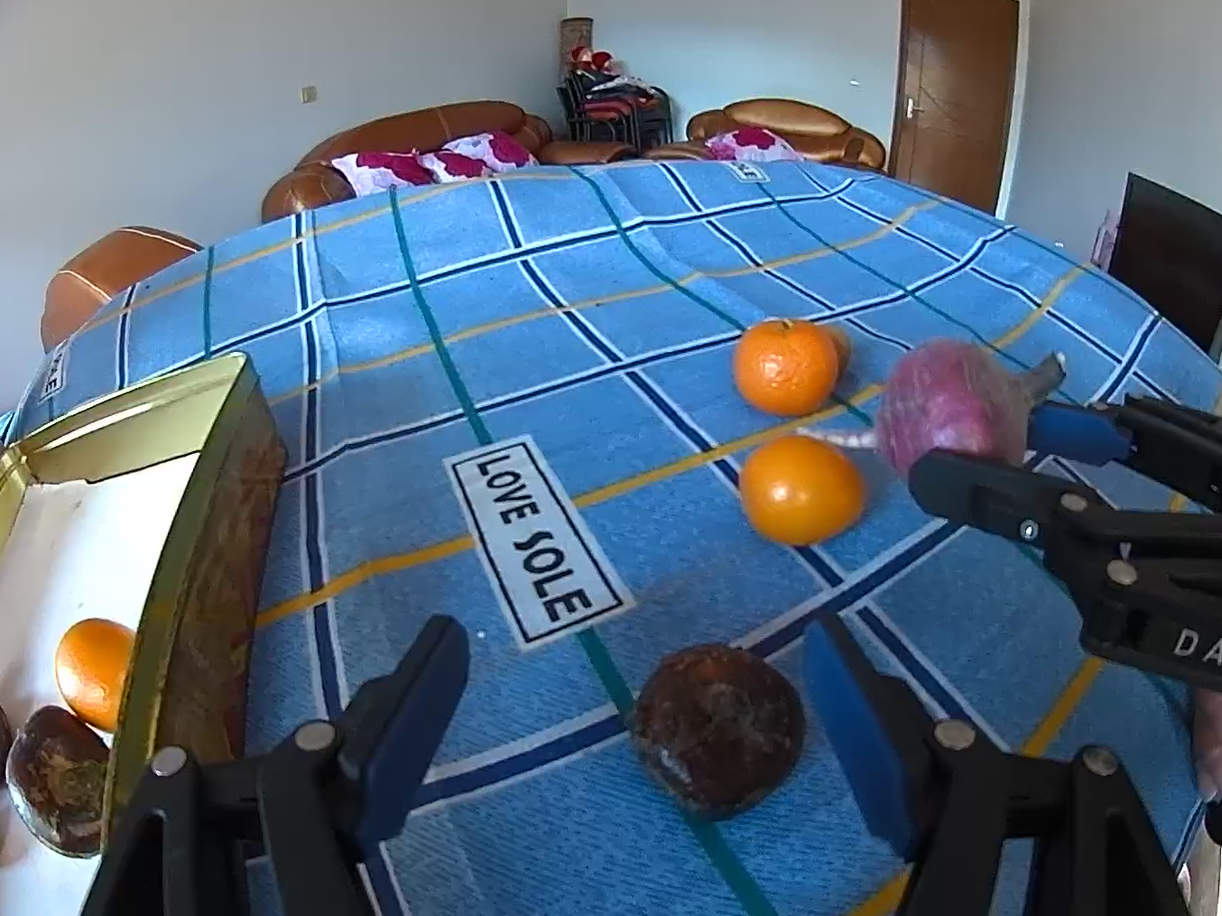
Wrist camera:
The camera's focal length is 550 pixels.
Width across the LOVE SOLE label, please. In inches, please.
1.4
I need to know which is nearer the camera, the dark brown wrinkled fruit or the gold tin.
dark brown wrinkled fruit
